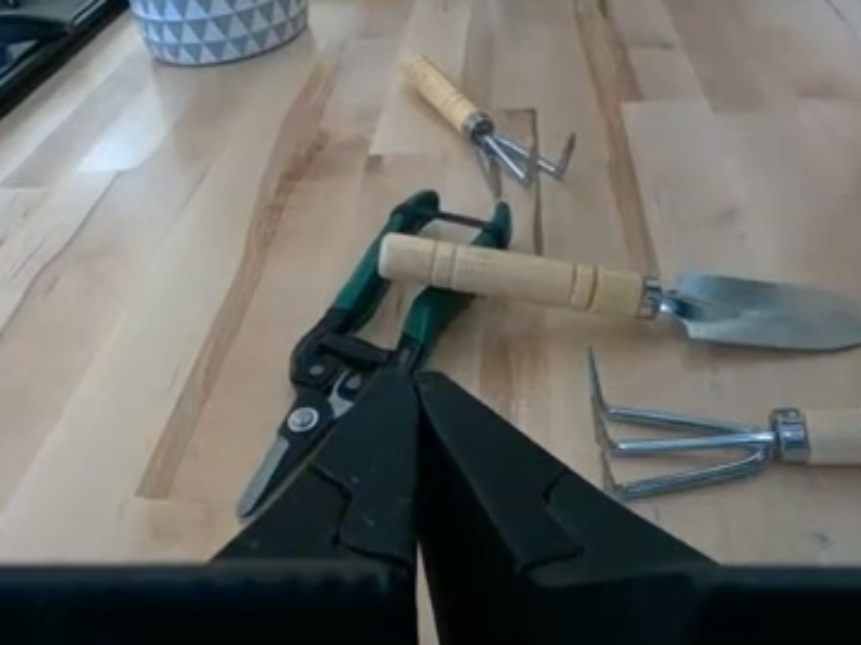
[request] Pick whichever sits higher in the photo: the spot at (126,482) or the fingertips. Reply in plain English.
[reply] The fingertips are higher in the photo.
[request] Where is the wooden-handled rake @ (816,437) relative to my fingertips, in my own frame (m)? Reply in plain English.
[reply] 0.122 metres to the right, 0.063 metres down and 0.091 metres forward to reach the wooden-handled rake @ (816,437).
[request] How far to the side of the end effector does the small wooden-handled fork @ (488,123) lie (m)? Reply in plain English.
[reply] Probably 0.064 metres to the right.
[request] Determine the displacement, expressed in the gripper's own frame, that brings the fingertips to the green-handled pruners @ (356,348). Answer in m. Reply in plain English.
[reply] Measured from the fingertips in the gripper's frame, the green-handled pruners @ (356,348) lie 0.006 metres to the left, 0.067 metres down and 0.157 metres forward.
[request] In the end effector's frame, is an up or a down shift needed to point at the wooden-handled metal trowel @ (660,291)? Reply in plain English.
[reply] For pointing at the wooden-handled metal trowel @ (660,291), the required vertical shift in the gripper frame is down.
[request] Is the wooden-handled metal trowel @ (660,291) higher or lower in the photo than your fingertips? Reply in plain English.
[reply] In the photo, the wooden-handled metal trowel @ (660,291) appears higher than the fingertips.
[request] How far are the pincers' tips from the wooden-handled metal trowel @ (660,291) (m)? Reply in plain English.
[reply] Approximately 0.192 metres.
